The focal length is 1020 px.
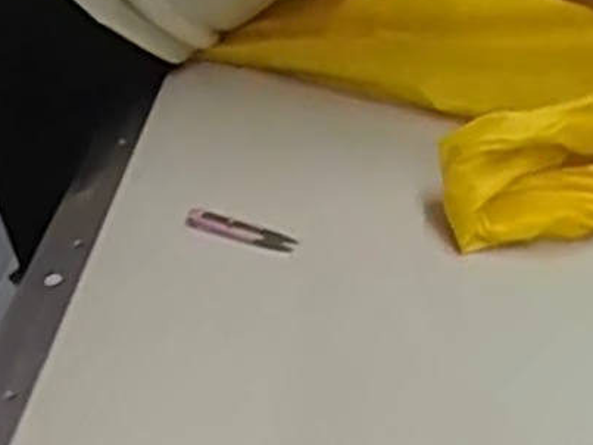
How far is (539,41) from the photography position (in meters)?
1.14

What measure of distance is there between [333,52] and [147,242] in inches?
16.59

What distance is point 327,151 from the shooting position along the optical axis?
923 mm

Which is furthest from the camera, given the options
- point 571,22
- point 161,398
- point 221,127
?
point 571,22

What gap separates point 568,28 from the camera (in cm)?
113.4

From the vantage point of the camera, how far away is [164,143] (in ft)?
3.19

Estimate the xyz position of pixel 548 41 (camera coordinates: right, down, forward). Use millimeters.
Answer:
(273, -196, 1133)

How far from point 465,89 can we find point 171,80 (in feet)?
1.08

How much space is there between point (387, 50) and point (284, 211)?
368mm

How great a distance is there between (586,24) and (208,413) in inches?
24.35

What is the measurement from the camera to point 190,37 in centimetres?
112.7

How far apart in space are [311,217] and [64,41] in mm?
337

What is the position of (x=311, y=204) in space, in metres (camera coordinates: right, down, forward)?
(0.012, -0.016, 0.877)

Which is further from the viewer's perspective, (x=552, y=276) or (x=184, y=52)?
(x=184, y=52)

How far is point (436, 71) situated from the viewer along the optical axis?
3.796 ft

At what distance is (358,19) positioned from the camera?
1.18 m

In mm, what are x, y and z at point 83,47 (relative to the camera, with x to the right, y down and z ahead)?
(-218, -178, 1039)

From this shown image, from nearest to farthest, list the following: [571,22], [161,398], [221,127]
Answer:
[161,398]
[221,127]
[571,22]

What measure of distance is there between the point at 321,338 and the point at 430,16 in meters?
0.48

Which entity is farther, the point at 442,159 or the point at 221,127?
the point at 221,127

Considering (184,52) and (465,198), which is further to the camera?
(184,52)

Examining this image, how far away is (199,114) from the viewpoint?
1.02m

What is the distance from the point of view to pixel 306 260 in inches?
33.65
